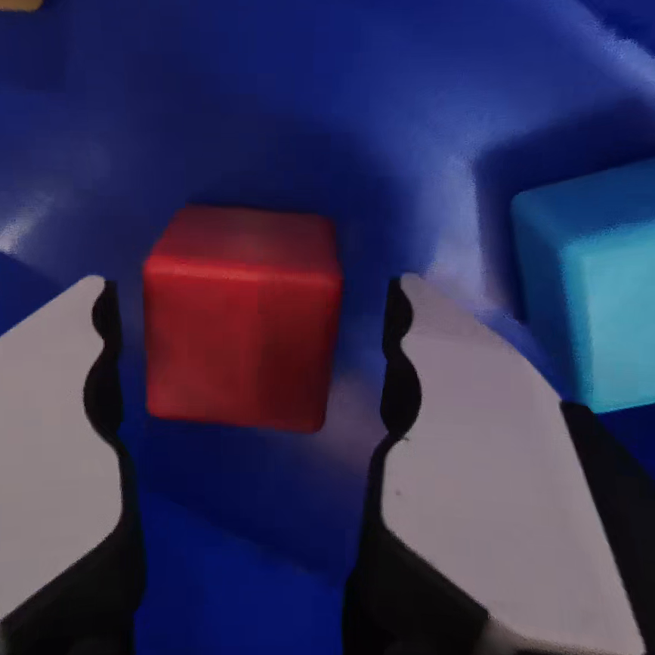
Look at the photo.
> distance from camera to the red cube seen at x=240, y=318, in cm? Format: JSON
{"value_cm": 12.7}
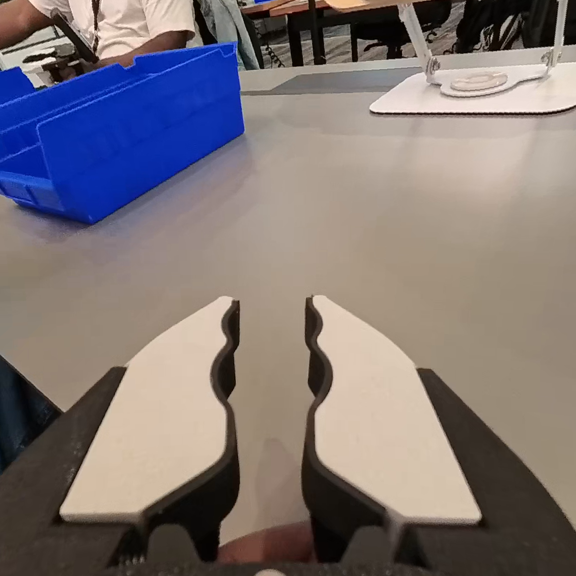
> distance from camera to the white tee seen at x=118, y=1, in cm? Format: JSON
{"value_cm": 127.5}
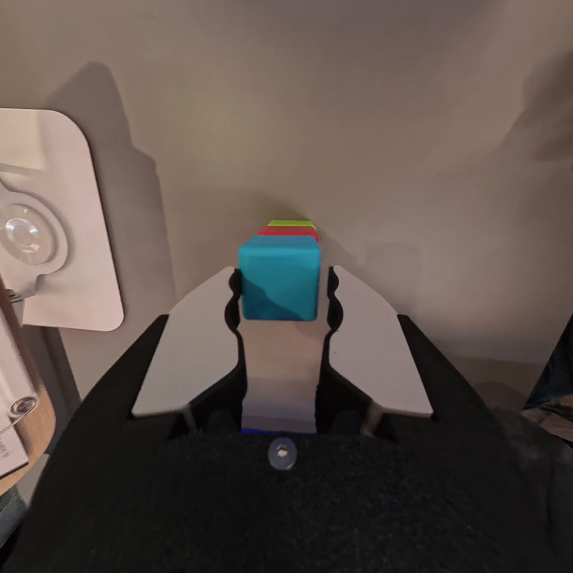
> distance from camera to pixel x=0, y=249, in cm? Format: JSON
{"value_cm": 26.1}
